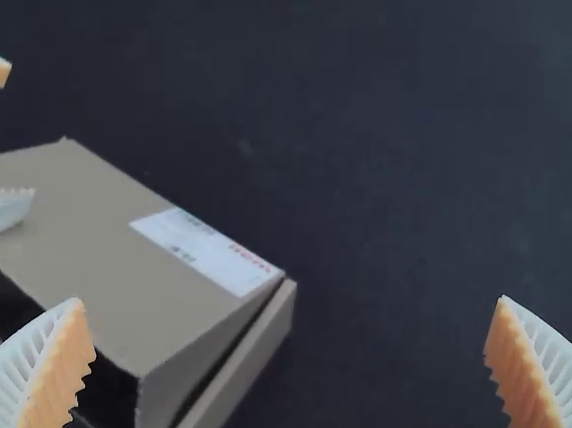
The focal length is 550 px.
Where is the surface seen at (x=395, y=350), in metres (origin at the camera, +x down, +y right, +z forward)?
(0.093, 0.075, 0.357)

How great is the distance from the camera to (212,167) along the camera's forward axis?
0.428 metres

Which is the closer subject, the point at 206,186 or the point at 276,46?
the point at 206,186

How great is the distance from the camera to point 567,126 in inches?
18.46

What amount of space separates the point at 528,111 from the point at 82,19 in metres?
0.478

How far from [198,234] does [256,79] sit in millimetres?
219

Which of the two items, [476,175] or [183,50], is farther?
[183,50]

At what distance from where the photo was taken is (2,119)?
454mm

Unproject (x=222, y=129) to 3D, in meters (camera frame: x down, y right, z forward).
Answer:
(-0.070, -0.053, 0.447)

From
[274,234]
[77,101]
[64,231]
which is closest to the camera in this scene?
[64,231]

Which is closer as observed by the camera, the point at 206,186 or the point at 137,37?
the point at 206,186

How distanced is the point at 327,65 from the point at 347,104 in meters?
0.051

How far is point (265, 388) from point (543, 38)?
1.616 ft

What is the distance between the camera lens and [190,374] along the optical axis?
234 millimetres

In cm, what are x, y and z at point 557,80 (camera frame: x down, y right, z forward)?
(-14.7, 29.3, 50.2)

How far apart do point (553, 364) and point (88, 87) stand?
469mm

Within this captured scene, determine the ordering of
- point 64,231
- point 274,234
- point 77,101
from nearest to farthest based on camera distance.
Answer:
point 64,231 < point 274,234 < point 77,101

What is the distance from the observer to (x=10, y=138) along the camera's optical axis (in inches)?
17.40

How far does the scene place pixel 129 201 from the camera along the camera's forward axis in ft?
1.027

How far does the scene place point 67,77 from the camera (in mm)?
480

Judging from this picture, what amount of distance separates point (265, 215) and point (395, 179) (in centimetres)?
10.8

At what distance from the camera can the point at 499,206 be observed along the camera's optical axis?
1.371ft

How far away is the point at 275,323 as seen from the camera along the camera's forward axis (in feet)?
0.976
